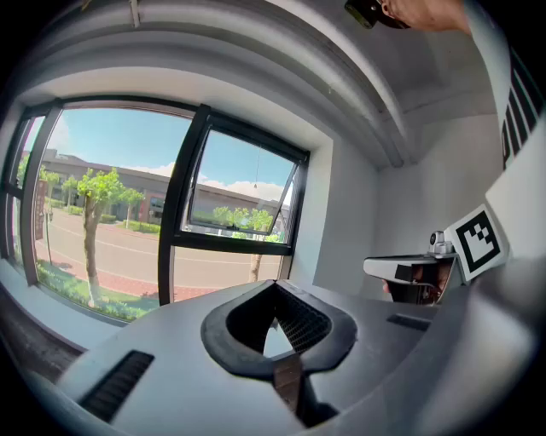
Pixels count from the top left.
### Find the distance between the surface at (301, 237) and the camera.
Roughly 100.3cm.

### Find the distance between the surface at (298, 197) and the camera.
Roughly 106.7cm.

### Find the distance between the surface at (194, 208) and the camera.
Roughly 93.7cm.

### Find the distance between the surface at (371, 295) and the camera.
Roughly 118.3cm.

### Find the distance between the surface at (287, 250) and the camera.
Roughly 105.1cm.

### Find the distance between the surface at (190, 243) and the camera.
Roughly 70.8cm.

